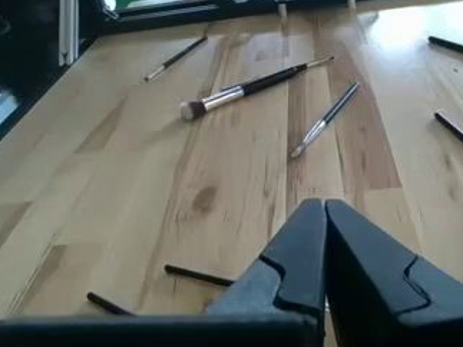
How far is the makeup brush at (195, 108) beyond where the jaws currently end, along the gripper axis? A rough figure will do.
36 centimeters
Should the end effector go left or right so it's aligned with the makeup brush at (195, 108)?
left
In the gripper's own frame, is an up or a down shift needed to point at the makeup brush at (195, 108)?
down
